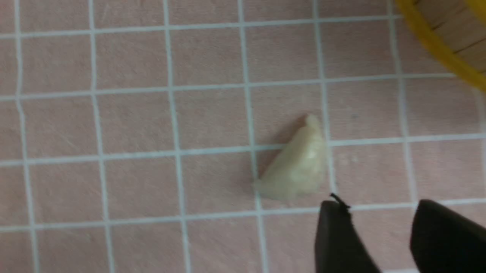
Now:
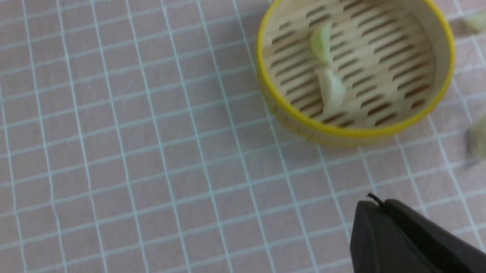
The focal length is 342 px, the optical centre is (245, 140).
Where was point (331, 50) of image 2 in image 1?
out of view
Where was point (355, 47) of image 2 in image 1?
out of view
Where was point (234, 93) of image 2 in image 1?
out of view
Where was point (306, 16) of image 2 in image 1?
out of view
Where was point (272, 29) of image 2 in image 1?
out of view
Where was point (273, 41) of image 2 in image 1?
out of view
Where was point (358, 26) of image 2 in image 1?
out of view
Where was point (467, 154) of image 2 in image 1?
out of view
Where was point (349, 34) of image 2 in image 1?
out of view
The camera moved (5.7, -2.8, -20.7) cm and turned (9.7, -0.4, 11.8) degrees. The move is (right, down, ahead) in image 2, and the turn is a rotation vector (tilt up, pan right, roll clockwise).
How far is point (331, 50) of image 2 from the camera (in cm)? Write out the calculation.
Same point in image 1: out of view, so can't triangulate
Estimated depth: about 42.3 cm
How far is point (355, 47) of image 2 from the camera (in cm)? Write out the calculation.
Same point in image 1: out of view, so can't triangulate
Estimated depth: about 42.3 cm
